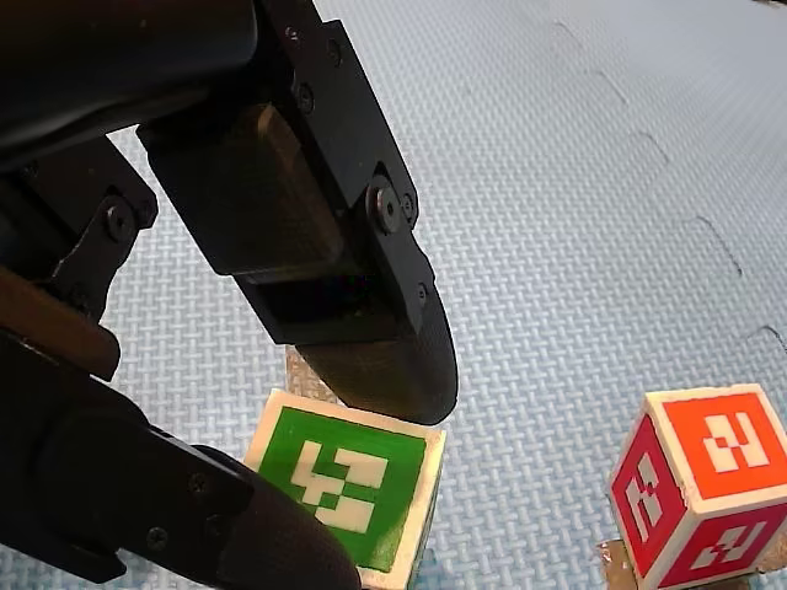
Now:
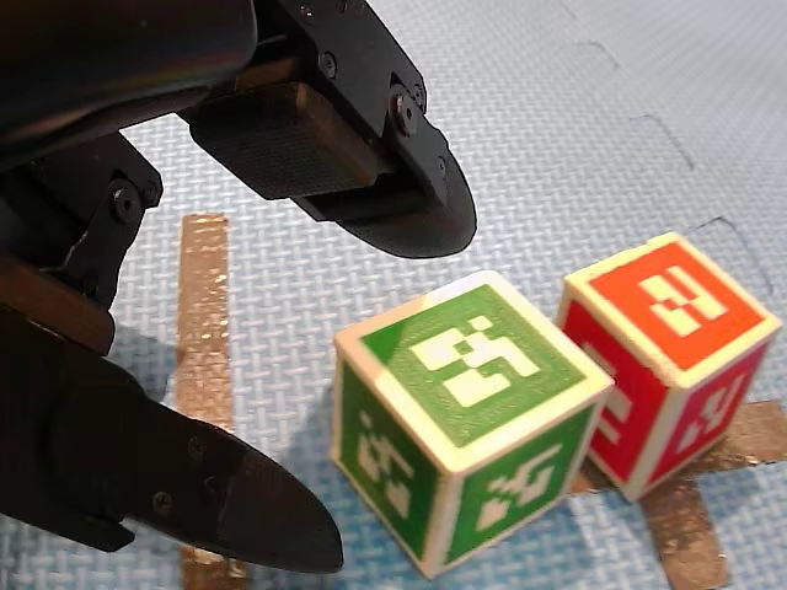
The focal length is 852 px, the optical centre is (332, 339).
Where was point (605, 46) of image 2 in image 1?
[656, 137]
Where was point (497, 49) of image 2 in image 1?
[557, 141]
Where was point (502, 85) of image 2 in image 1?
[565, 183]
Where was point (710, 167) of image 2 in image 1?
[756, 273]
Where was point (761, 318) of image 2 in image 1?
out of view
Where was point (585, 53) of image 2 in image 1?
[639, 146]
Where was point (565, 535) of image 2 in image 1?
out of view
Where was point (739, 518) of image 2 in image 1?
out of view
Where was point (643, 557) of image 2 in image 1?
out of view
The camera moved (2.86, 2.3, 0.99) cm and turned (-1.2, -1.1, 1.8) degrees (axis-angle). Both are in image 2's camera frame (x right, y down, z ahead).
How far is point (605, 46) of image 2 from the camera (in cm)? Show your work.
Same point in image 1: (656, 137)
Lens distortion: too large to triangulate
Depth by eye ≈ 30.4 cm
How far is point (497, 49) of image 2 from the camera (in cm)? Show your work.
Same point in image 1: (557, 141)
Lens distortion: too large to triangulate
Depth by eye ≈ 29.5 cm
